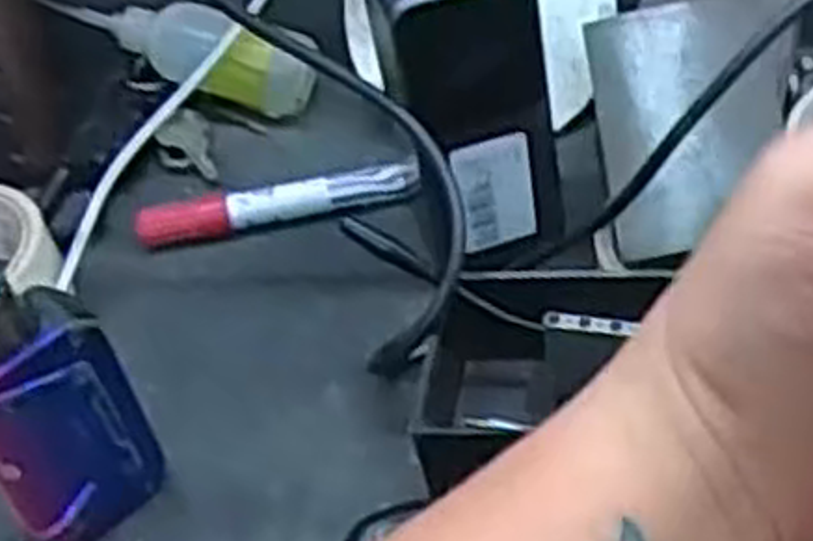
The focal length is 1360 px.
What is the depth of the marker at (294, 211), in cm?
57.9
